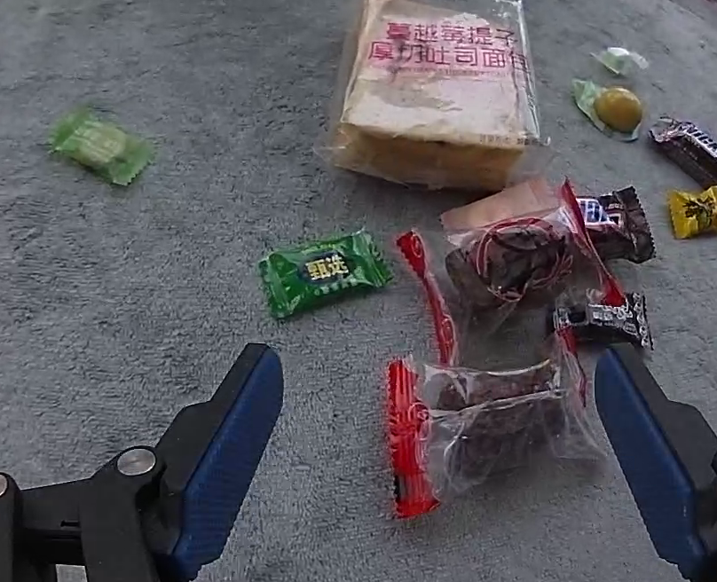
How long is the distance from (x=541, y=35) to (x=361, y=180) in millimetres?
189

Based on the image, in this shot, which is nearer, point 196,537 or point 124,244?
point 196,537

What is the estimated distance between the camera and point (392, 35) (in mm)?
235

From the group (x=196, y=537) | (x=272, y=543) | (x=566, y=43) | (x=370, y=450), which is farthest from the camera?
(x=566, y=43)

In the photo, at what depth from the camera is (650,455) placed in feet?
0.261

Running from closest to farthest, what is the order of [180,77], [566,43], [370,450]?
[370,450] → [180,77] → [566,43]

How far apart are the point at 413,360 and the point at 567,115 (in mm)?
178

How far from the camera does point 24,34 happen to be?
0.782 feet

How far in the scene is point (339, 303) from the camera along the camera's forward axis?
8.09 inches

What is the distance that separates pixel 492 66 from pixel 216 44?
0.470 feet

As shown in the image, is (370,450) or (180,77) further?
(180,77)

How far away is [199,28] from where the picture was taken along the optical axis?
262 millimetres

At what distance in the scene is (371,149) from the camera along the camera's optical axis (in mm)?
216

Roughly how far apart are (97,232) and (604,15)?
383mm

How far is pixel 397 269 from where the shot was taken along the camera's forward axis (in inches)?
8.57

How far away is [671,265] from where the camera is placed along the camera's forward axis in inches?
9.61

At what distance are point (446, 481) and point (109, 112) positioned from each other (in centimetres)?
21.0

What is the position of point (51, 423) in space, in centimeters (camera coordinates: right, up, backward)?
(-10.6, -4.9, -16.4)

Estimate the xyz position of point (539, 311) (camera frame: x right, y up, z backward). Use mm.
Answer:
(75, -10, -218)

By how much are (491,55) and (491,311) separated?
0.405ft

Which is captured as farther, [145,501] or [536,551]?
[536,551]

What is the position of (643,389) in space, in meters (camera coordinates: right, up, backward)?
(0.051, -0.020, -0.090)

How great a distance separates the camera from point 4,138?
0.686ft
